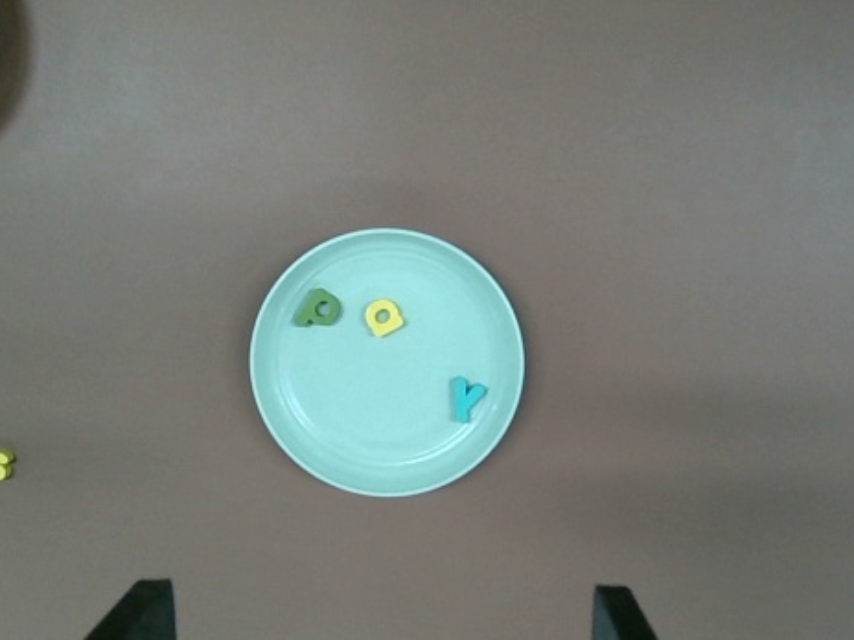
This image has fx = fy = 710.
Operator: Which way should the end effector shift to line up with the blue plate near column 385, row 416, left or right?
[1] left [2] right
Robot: 1
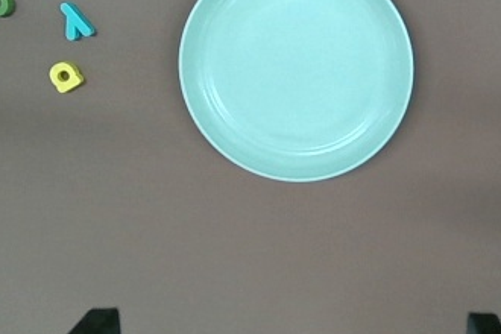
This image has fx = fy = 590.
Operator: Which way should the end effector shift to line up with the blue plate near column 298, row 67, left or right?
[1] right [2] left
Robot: 2
